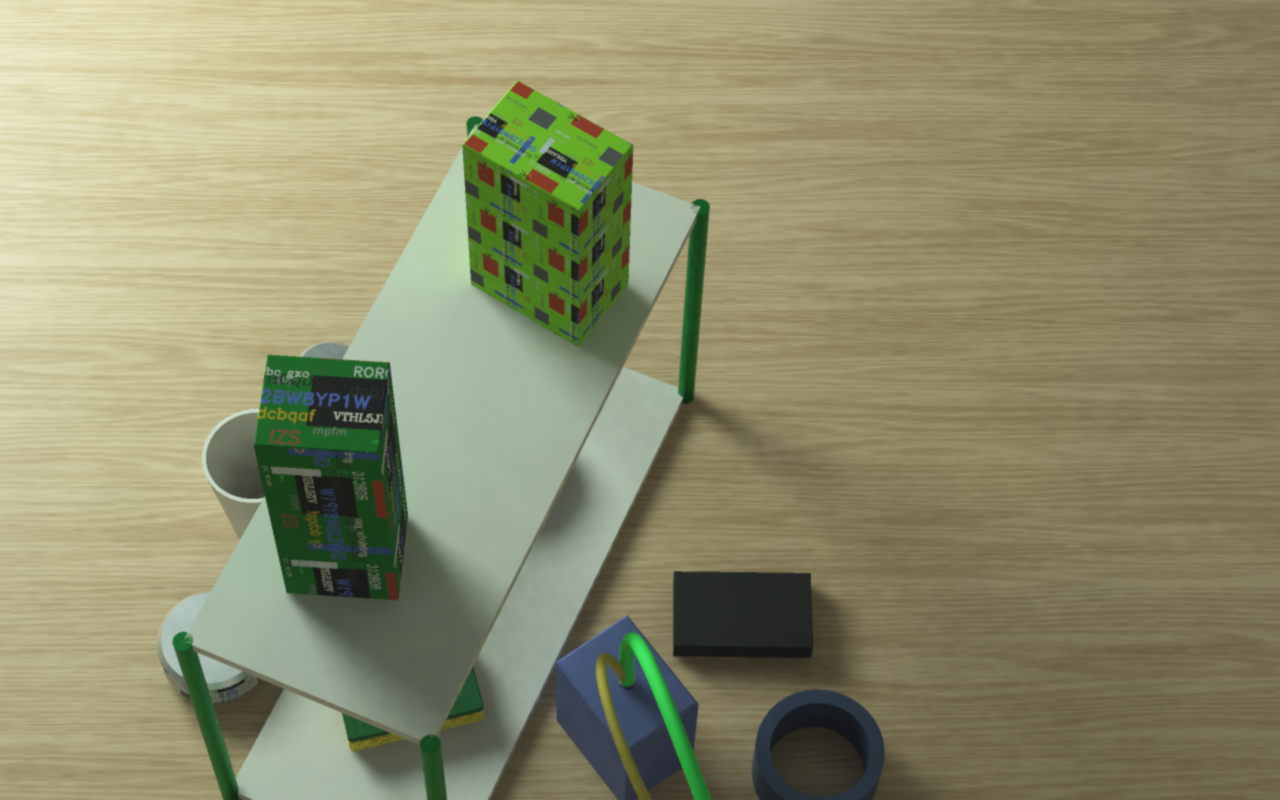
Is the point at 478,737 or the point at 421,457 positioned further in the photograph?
the point at 478,737

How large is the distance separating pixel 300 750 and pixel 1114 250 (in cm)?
82.2

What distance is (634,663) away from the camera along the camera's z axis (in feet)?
6.349

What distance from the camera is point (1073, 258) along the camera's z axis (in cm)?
225.7

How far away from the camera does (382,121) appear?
231.1cm

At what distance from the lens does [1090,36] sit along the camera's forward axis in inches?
93.53

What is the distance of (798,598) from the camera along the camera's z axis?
2.070m

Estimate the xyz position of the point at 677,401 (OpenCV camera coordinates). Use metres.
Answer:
(0.031, 0.001, 2.167)

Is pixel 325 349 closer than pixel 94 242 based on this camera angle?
Yes

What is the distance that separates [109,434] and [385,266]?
27.5 cm

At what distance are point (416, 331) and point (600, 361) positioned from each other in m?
0.134

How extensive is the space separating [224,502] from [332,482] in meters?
0.417

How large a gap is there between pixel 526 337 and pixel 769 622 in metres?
0.341

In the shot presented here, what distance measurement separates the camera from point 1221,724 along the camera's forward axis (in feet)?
6.715

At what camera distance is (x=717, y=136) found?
7.585 ft

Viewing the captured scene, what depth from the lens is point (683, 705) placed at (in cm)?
192.0

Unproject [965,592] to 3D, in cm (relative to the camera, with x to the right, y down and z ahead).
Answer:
(26.2, 15.5, 209.8)

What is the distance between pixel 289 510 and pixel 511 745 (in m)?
0.423

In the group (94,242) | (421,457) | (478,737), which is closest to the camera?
(421,457)

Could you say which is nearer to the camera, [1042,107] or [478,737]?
[478,737]

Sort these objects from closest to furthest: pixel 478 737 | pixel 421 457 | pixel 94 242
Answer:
pixel 421 457, pixel 478 737, pixel 94 242

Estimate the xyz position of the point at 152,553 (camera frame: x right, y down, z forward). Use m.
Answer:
(-0.392, 0.123, 2.098)

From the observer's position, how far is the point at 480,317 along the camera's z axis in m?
1.881
